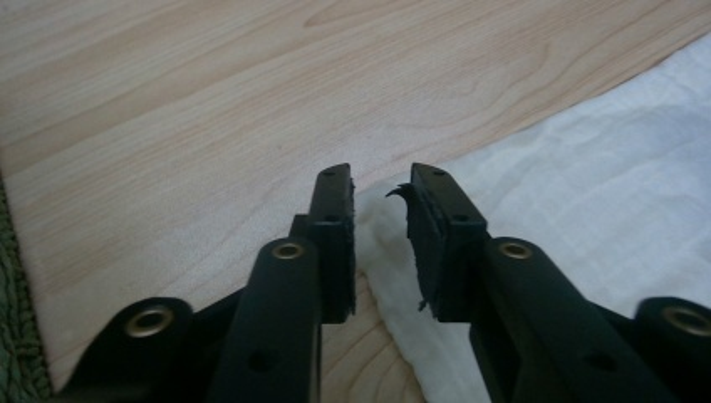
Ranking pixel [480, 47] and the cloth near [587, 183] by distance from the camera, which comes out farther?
pixel [480, 47]
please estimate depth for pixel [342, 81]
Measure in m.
approx. 0.148 metres
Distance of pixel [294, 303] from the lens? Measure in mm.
approx. 61 millimetres
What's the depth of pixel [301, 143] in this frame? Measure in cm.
approx. 13.9 centimetres
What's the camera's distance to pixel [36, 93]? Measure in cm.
approx. 15.2 centimetres
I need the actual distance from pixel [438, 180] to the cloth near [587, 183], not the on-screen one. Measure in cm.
approx. 7.0 centimetres
